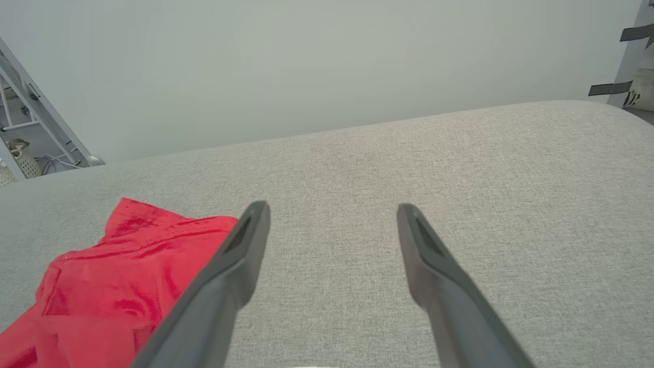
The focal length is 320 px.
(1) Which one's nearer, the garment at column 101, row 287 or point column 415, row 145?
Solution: garment at column 101, row 287
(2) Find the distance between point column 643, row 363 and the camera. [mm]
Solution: 183
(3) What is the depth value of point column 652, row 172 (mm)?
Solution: 297
